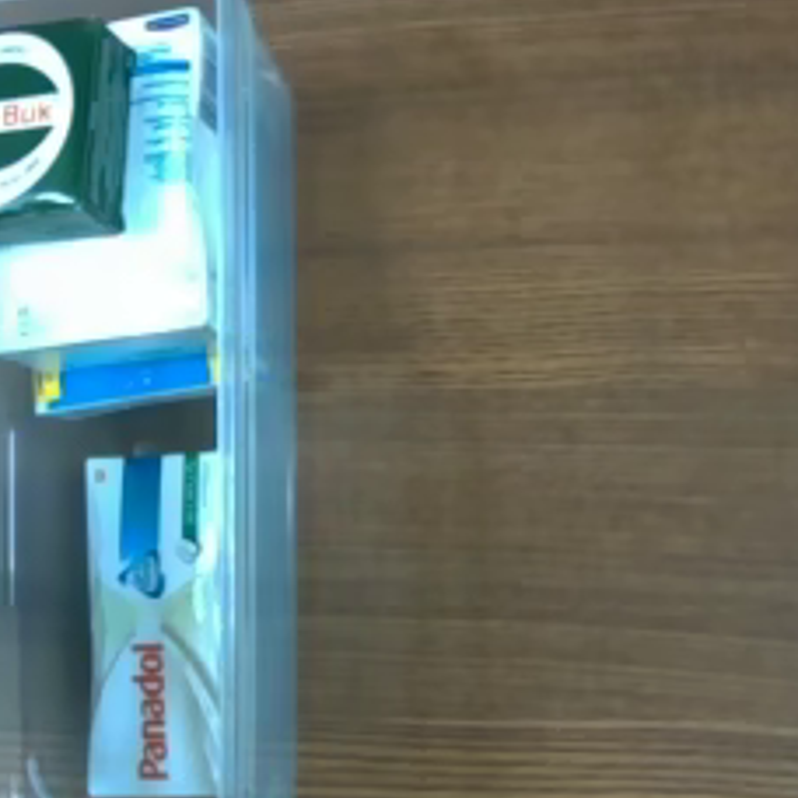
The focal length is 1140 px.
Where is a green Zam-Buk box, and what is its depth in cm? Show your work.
Position in the image: (26, 85)
Edge pixels: (11, 240), (29, 27)
Size in pixels = √((29 − 11)² + (240 − 27)²) = 214 px
Actual size ≈ 6.5 cm
Distance = focal length × actual size / size in pixels = 1140 × 6.5 / 214 = 34.6 cm
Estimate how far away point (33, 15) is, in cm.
37.1
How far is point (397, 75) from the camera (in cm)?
42.8
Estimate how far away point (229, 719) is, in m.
0.33
